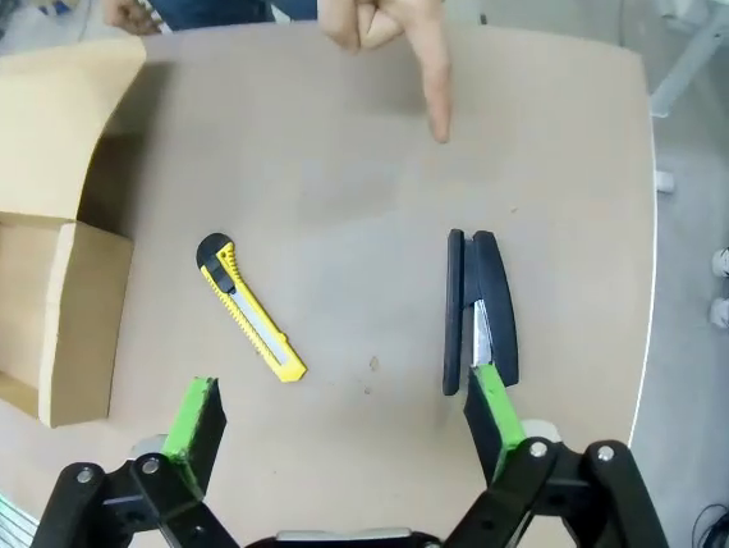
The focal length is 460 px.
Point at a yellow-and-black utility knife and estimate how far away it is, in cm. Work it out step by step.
Location: (215, 250)
Edge pixels: (206, 238), (289, 381)
Size in pixels = sqrt((289 - 206)^2 + (381 - 238)^2) = 165 px
True size ≈ 14.2 cm
Distance = focal length * true size / size in pixels = 460 * 14.2 / 165 = 39.6 cm
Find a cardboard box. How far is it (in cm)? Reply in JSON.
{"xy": [31, 282], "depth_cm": 46.3}
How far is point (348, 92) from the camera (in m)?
0.399
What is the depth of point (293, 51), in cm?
42.1
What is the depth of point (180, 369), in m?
0.394
